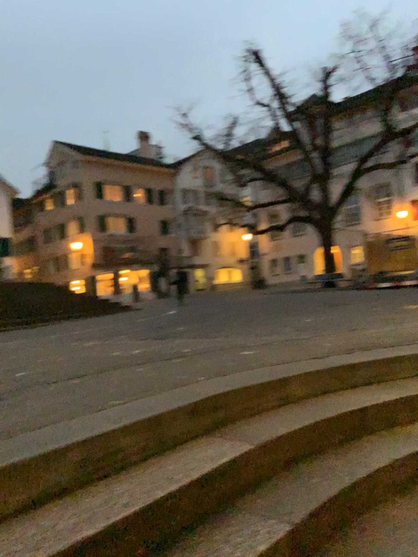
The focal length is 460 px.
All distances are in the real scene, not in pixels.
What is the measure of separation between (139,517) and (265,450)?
72 centimetres

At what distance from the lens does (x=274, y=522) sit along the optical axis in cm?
166

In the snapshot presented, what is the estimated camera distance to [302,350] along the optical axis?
12.1ft

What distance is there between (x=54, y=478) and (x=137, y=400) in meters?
0.69

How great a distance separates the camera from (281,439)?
6.90 ft

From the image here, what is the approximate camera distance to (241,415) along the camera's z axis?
240 cm

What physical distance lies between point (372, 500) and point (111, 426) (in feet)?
3.69

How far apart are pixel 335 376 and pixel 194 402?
1117mm

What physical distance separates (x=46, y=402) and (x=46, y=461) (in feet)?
2.89

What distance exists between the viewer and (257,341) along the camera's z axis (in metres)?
4.58

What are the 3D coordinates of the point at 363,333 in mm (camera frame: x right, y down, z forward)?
(1459, 568, 4363)

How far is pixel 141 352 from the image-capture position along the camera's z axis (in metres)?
4.50

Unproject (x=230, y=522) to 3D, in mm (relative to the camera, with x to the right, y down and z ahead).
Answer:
(81, 894, 1663)

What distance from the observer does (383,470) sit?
2.03 m

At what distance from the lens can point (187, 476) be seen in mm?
1673

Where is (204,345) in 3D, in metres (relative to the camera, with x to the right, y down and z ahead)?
(-0.03, 0.73, 4.60)

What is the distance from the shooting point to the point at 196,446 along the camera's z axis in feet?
6.63
